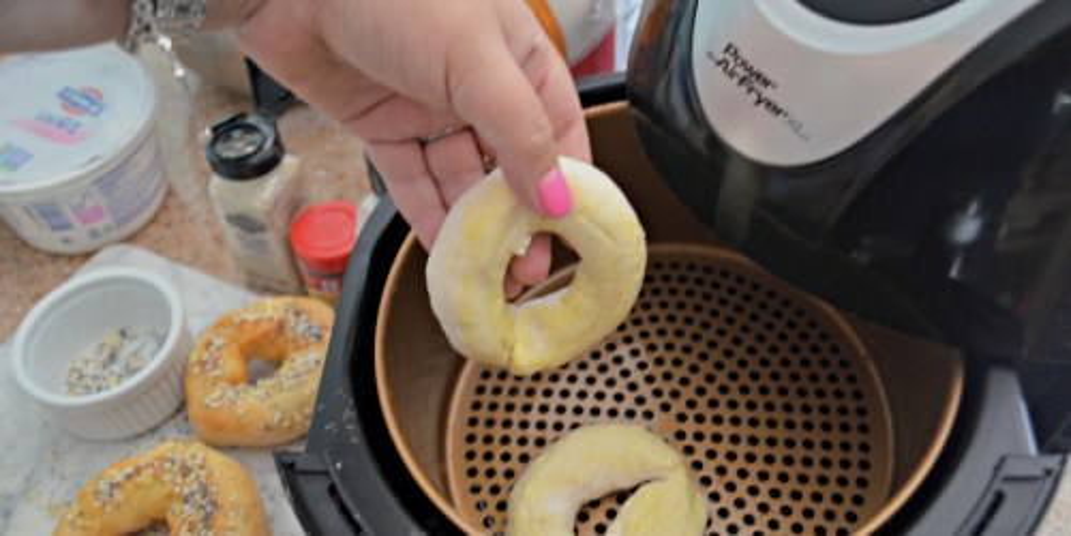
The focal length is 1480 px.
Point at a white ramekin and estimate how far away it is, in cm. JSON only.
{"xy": [84, 331], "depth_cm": 80.7}
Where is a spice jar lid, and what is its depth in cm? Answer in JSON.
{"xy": [245, 146], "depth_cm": 77.0}
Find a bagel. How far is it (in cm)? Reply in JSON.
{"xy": [555, 311], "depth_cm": 65.1}
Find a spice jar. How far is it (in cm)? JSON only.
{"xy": [255, 200], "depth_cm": 78.1}
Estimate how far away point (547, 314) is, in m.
0.65
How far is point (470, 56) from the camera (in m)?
0.58
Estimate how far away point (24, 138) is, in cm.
83.4
